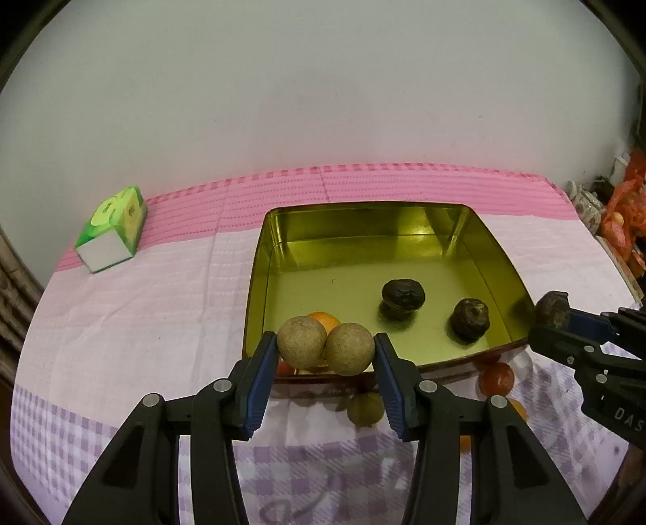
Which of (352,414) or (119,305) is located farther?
(119,305)

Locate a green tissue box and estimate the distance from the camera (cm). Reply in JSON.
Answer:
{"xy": [113, 230], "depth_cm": 24.9}

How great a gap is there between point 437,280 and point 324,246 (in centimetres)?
13.0

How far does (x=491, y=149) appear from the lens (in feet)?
1.31

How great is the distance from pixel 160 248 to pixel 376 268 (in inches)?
11.31

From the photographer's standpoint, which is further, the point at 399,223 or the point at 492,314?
the point at 399,223

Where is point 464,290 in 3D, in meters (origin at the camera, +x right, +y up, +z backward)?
(0.150, -0.018, -0.233)

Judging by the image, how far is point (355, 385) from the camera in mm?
151

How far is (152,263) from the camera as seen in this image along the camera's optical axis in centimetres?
27.5

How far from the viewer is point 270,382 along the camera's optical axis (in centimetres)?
9.5

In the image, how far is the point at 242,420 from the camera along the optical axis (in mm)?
64

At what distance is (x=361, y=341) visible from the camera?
10.4 centimetres

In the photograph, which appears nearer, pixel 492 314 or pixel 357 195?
pixel 492 314

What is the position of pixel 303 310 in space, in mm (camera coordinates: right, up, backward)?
(-19, -34, -226)

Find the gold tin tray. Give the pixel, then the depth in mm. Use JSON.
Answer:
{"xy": [363, 206], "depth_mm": 257}

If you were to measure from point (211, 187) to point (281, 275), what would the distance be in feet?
0.85

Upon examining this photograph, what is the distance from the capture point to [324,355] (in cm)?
11.2

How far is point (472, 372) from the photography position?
0.17 m

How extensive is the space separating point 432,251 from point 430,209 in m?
0.05
